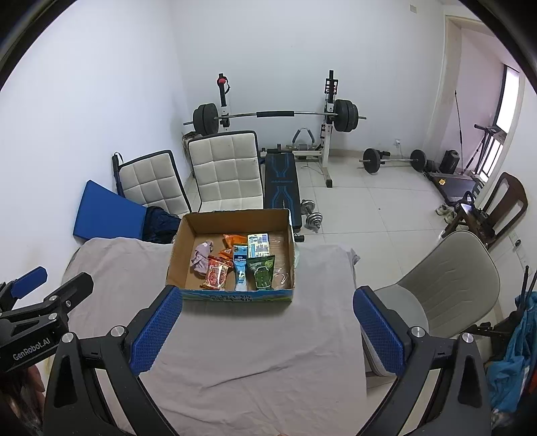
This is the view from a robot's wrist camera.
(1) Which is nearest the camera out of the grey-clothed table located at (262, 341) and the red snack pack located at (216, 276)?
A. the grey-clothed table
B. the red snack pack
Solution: A
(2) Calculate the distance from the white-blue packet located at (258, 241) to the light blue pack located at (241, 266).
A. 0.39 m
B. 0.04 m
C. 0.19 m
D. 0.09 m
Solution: D
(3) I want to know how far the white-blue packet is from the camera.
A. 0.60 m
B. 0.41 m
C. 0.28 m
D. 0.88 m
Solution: A
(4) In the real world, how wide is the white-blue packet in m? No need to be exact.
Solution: 0.06 m.
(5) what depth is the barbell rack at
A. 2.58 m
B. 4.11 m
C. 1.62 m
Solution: C
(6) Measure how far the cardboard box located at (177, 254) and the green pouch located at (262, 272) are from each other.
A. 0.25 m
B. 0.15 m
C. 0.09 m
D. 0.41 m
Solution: A
